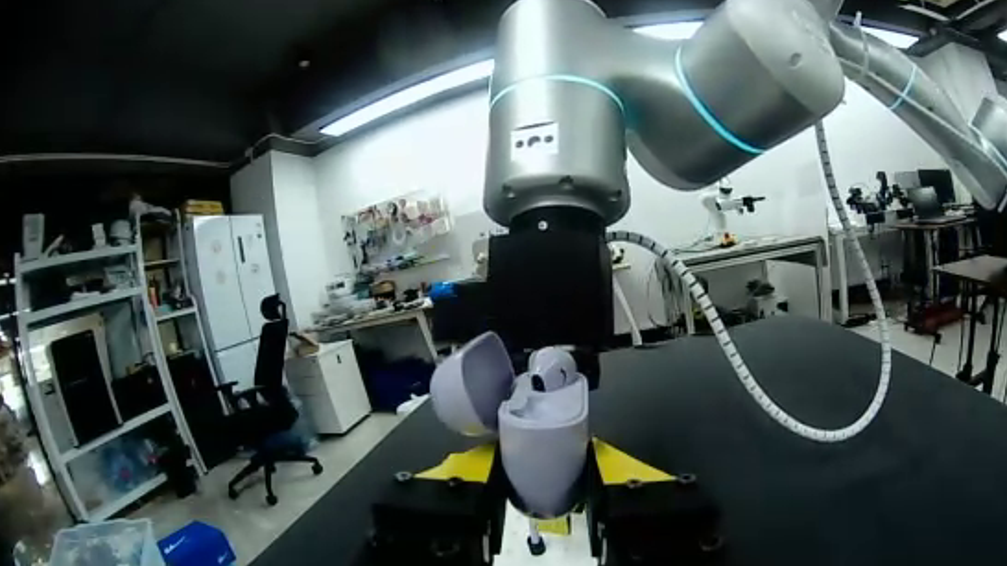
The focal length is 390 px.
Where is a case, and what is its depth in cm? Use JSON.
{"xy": [543, 450], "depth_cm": 9.8}
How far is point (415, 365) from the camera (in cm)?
283.3
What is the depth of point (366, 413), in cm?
261.7
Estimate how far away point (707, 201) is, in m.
2.57
